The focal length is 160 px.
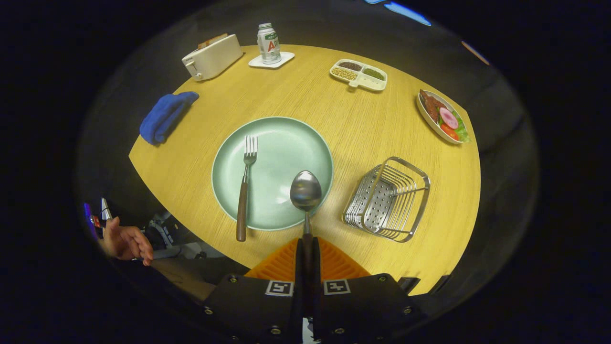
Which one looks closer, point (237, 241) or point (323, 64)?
point (237, 241)

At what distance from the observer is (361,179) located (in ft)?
0.81

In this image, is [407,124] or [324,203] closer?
[324,203]

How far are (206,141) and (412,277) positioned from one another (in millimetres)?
554

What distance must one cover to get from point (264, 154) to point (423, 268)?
415 mm

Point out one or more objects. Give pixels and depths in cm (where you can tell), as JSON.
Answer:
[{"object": "wire cutlery holder", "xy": [387, 199]}, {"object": "spoon", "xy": [306, 193]}, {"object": "toaster", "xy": [212, 56]}, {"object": "blue cloth", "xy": [164, 117]}, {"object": "bottle", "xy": [268, 44]}, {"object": "fork", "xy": [245, 188], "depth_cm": 22.9}]

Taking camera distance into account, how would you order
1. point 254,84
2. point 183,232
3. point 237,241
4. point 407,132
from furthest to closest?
point 183,232 → point 254,84 → point 407,132 → point 237,241

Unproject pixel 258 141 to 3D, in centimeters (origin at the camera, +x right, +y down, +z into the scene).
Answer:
(-9.2, -7.8, 26.8)

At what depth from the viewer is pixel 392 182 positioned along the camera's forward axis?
0.822 feet

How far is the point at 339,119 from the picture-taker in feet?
0.97

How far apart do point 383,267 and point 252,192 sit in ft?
0.92

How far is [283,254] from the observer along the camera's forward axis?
10.8cm

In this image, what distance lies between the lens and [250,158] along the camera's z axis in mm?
259

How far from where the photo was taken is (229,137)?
0.25 metres

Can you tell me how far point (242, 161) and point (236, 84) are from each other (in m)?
0.30

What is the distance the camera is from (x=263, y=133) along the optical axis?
0.27 meters

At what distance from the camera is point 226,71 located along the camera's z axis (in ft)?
1.19

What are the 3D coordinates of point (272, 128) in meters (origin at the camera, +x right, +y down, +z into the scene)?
(-0.068, -0.106, 0.271)
